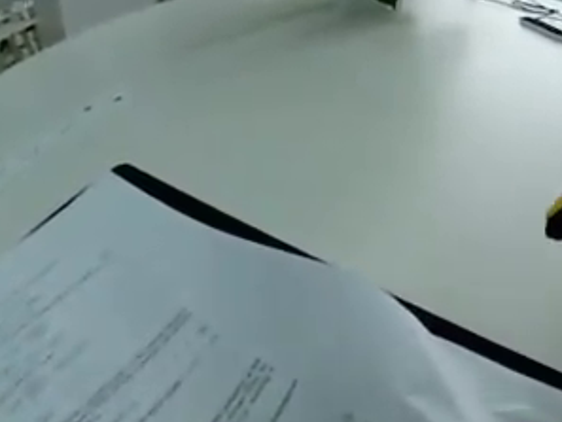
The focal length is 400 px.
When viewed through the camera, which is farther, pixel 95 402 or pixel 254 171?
pixel 254 171

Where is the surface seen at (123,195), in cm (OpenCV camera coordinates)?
(-10.1, -1.2, 24.1)

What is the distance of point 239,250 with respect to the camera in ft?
0.623

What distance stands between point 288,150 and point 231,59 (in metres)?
0.224

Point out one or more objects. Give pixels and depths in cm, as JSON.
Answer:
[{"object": "slightly bowed printed page", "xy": [139, 352], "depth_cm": 15.0}]

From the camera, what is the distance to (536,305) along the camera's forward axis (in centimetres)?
15.3

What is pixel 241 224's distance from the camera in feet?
0.699

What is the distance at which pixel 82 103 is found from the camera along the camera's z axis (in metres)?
0.401

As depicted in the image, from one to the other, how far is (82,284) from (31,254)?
0.190ft

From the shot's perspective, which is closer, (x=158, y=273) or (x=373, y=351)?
(x=373, y=351)

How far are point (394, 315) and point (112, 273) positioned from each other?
0.136 metres

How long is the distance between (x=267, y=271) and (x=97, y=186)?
0.151 m

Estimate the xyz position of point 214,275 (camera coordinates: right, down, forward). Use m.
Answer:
(-0.031, 0.028, 0.179)

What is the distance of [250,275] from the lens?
0.578ft

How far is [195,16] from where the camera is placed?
68.8 cm

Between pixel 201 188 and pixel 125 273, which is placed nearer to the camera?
pixel 125 273

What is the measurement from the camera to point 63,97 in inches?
17.04

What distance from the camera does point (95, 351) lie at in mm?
152
